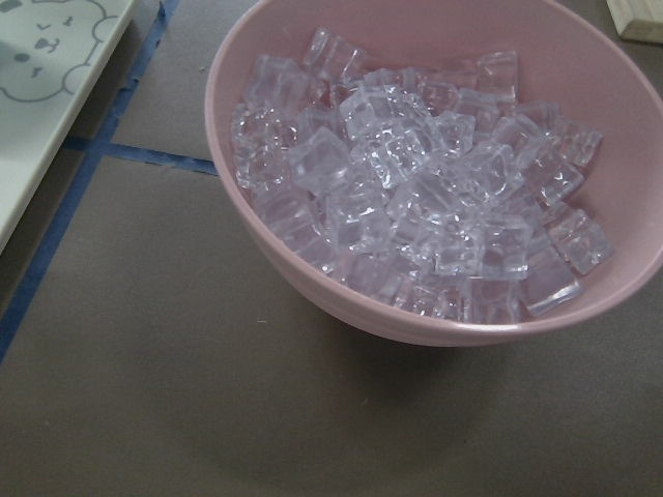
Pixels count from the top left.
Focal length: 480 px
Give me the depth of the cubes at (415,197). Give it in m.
Roughly 0.214 meters from the viewpoint.
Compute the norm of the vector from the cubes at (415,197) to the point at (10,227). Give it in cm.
They're about 20.7 centimeters apart.
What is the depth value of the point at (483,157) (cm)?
The depth is 23.5 centimeters.
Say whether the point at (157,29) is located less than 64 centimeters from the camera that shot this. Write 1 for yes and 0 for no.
1
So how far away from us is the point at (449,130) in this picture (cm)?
Its depth is about 24.2 centimeters.
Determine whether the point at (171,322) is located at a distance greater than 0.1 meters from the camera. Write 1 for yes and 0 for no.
1
